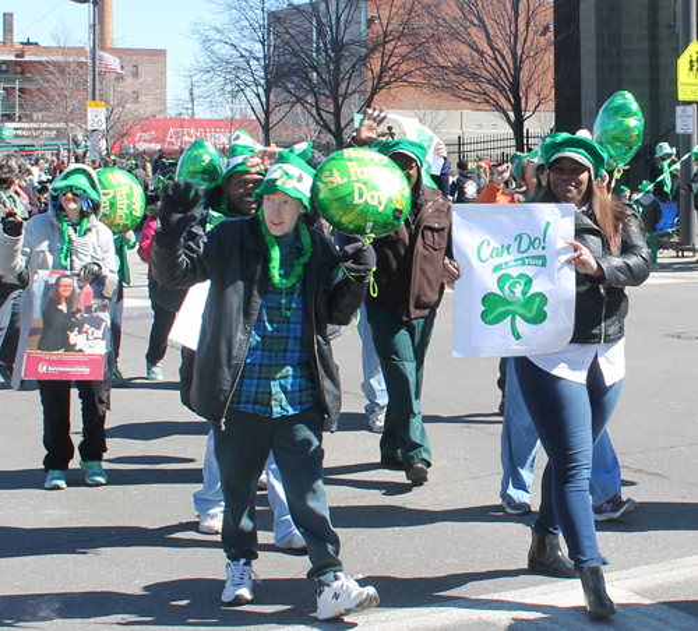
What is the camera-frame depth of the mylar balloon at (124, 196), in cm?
569.9
